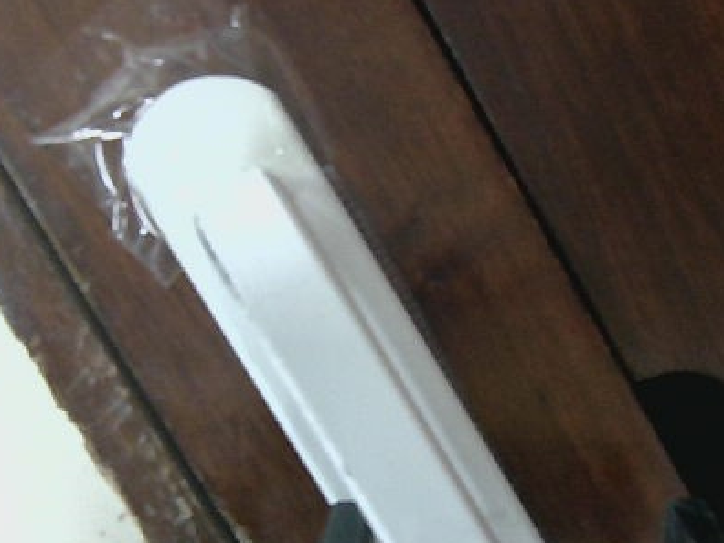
Quick one: depth of the point at (145, 512)? [millimeters] Answer: 159 millimetres
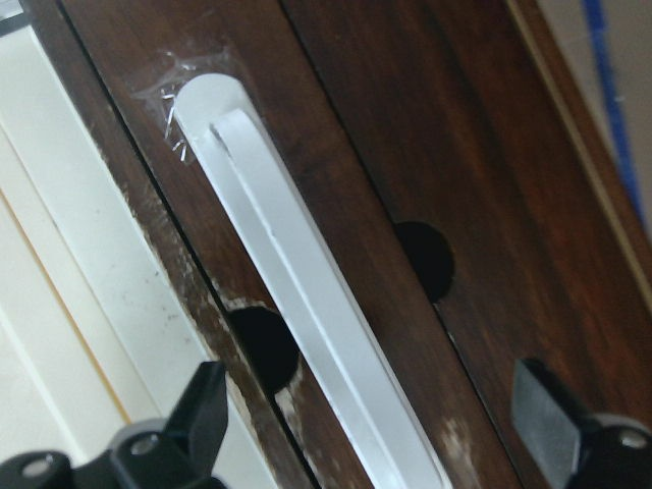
Quick one: depth of the point at (176, 431)? [millimeters] Answer: 102 millimetres
